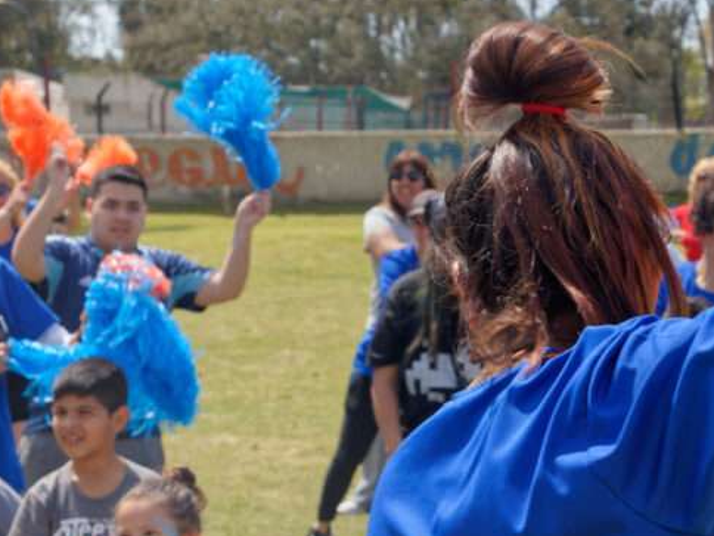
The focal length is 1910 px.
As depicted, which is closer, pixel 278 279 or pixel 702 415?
pixel 702 415

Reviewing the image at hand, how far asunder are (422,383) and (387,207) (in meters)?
2.15

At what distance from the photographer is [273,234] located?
2927cm

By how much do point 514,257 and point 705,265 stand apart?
465cm

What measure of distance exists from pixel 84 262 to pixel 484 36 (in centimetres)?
525

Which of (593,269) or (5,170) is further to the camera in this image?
(5,170)

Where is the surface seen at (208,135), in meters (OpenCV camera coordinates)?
(-0.56, -0.51, 7.40)

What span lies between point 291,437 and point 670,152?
904 inches

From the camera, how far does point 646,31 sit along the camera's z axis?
2395 inches

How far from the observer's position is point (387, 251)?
8496 millimetres

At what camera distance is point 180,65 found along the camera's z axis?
6639 centimetres

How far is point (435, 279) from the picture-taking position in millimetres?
2366

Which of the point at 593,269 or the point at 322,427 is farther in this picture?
the point at 322,427

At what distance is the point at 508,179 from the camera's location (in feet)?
6.82

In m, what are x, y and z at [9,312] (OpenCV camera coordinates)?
(-1.14, 0.15, 6.45)

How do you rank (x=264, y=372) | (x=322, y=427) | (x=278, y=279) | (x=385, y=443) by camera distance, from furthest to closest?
1. (x=278, y=279)
2. (x=264, y=372)
3. (x=322, y=427)
4. (x=385, y=443)

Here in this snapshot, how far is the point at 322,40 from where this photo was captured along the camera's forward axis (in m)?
64.1

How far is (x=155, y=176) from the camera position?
36.5 meters

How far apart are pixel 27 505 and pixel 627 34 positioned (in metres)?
56.7

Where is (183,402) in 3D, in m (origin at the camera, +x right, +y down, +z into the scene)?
(-0.53, 0.42, 5.98)

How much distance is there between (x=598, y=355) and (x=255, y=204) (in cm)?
516

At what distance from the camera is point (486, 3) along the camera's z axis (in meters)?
62.8

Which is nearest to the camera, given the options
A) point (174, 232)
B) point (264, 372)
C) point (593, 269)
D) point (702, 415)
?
point (702, 415)
